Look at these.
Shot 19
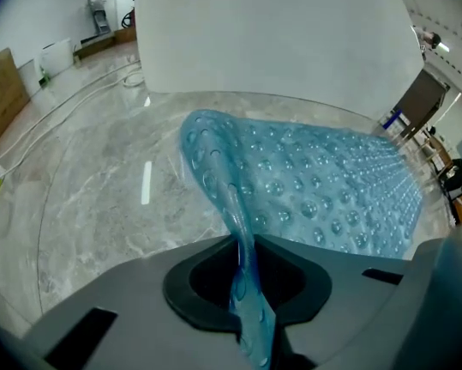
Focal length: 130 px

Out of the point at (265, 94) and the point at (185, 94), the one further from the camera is the point at (265, 94).
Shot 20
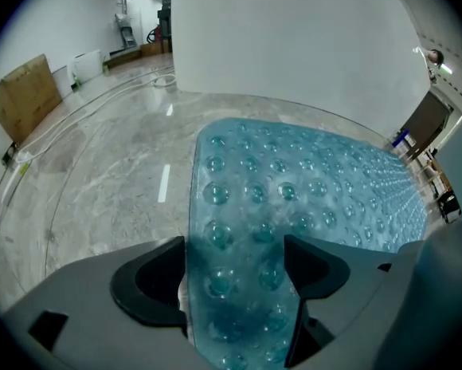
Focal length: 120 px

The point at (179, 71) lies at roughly twenty-two centimetres from the camera.
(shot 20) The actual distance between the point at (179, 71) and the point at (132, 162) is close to twenty-eight centimetres.
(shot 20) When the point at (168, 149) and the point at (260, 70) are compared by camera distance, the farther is the point at (260, 70).
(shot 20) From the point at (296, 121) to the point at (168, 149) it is twenty-eight centimetres.
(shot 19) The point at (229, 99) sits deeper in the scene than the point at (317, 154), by six centimetres.
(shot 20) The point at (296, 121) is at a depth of twenty-four centimetres.
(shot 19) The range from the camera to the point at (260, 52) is twenty-one centimetres.
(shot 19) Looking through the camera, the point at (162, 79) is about twenty-four centimetres away.
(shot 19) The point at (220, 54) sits twenty-one centimetres from the camera.
